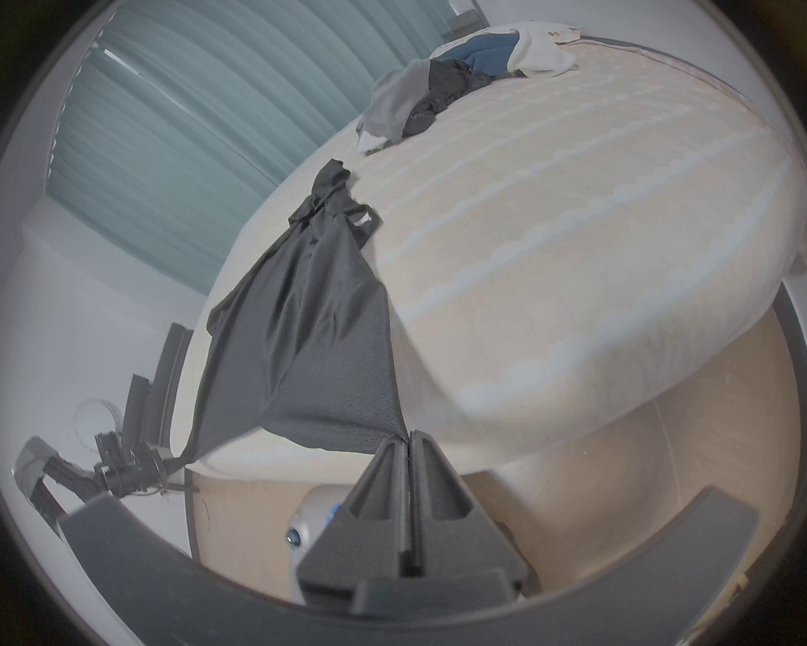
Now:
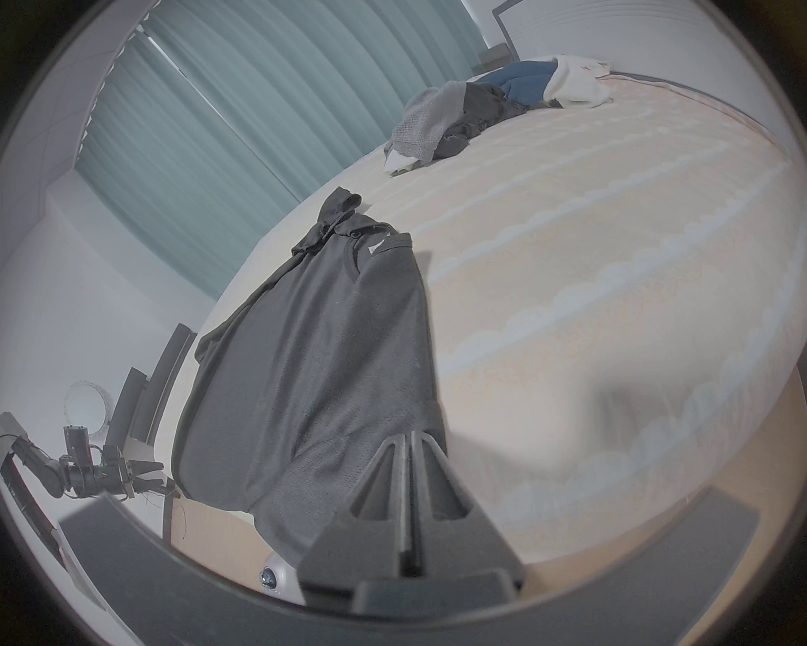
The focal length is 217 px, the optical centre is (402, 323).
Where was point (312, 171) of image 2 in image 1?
[288, 153]
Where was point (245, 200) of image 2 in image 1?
[223, 191]
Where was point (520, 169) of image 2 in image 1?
[478, 144]
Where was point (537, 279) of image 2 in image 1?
[480, 241]
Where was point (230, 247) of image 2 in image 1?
[214, 240]
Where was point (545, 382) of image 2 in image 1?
[482, 315]
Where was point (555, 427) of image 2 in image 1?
[490, 346]
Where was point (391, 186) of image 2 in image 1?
[366, 165]
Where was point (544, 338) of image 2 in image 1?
[482, 285]
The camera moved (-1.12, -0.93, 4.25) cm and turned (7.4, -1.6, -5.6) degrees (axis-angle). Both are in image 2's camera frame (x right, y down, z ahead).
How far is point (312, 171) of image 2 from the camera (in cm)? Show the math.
Same point in image 1: (288, 153)
Lens distortion: too large to triangulate
Depth by eye ~ 129.3 cm
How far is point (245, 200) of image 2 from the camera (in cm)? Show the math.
Same point in image 1: (223, 191)
Lens distortion: too large to triangulate
Depth by eye ~ 134.4 cm
